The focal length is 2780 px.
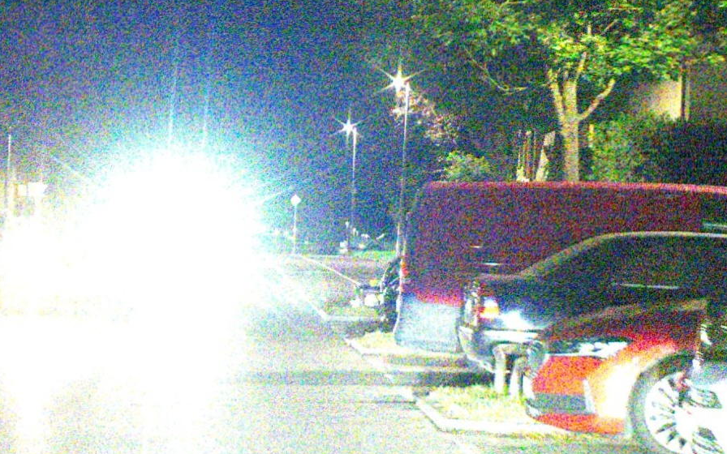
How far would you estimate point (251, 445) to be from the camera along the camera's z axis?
1822 cm

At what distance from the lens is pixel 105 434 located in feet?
62.1

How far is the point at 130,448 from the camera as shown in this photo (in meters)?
17.9

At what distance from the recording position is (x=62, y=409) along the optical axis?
2158cm

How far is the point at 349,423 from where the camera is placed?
20051 millimetres

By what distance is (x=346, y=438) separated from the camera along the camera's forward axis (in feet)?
61.5

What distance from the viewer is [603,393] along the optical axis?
17.3 meters

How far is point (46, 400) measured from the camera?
2249 cm
